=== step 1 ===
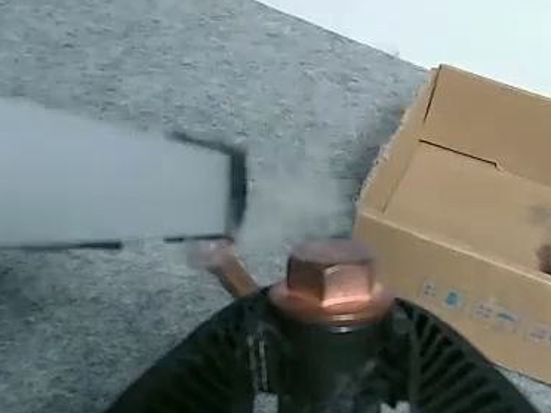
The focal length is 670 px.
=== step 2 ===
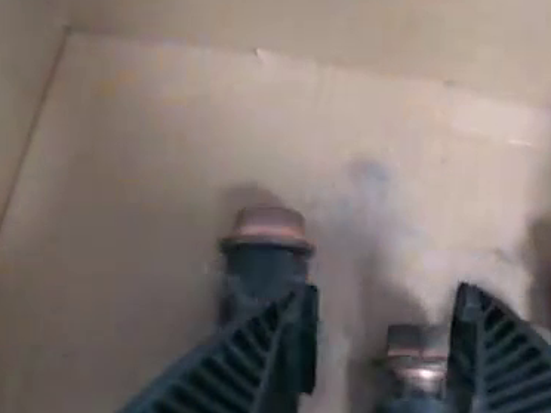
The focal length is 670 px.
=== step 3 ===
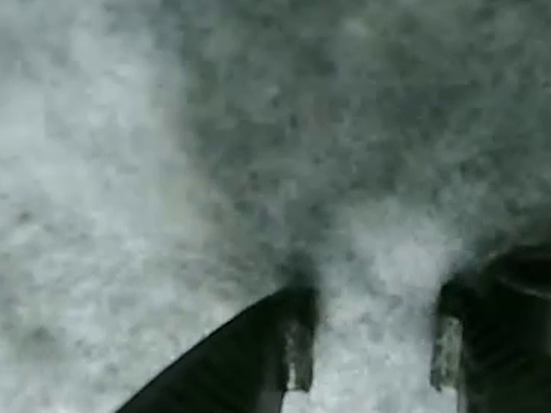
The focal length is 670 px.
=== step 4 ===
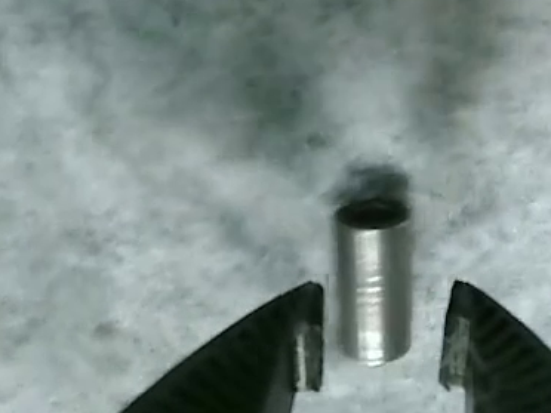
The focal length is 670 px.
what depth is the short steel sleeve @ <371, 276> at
I'd say 14.5 cm.
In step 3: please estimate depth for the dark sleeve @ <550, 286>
About 9.8 cm.
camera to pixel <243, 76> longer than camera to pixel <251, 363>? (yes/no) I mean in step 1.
Yes
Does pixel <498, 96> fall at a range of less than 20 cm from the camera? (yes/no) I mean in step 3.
Yes
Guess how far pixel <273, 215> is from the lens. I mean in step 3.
I'd say 10.4 cm.
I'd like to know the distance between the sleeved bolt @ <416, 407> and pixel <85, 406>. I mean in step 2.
My estimate is 7.0 cm.
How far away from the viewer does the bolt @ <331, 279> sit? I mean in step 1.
The camera is 10.2 cm from the bolt @ <331, 279>.
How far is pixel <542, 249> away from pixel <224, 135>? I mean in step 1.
18.2 cm
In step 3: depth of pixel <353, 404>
Around 11.8 cm.
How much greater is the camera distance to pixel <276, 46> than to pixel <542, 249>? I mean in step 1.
Roughly 14.4 cm farther from the camera.
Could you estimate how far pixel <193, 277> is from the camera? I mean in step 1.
29.1 cm from the camera.
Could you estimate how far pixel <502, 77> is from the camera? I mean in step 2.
Pixel <502, 77> sits about 16.1 cm away.
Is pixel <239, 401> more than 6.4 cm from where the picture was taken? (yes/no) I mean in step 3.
Yes
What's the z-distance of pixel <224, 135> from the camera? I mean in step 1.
Somewhere near 37.6 cm.
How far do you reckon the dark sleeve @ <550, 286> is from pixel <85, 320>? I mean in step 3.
It's about 7.2 cm.
